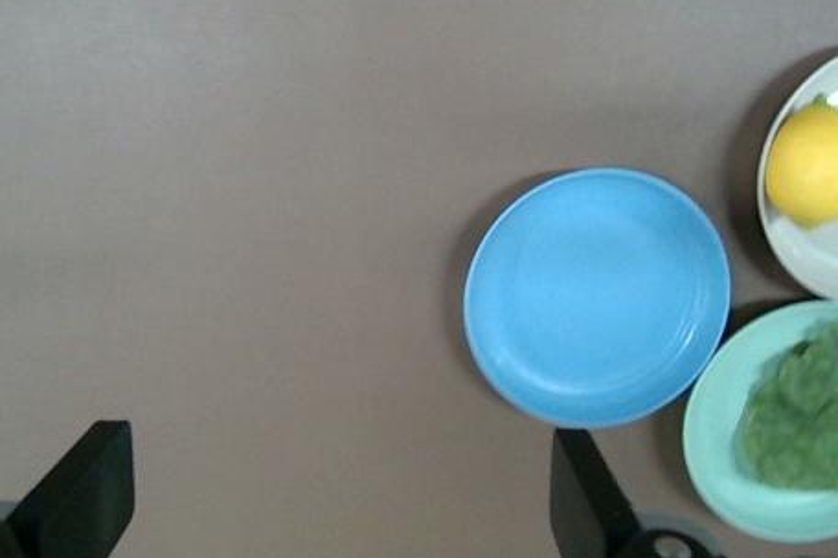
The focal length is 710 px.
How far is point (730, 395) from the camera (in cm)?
55.1
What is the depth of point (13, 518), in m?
0.12
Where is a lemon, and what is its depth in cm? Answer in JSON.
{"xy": [820, 153], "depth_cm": 47.9}
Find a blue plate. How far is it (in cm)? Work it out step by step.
Position in the image: (596, 294)
Endpoints: (465, 298), (728, 298)
Apparent size = 728 - 465 = 263 px
True size ~ 19.5 cm
Distance = focal length * true size / apparent size = 710 * 19.5 / 263 = 52.6 cm
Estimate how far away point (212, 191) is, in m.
0.53
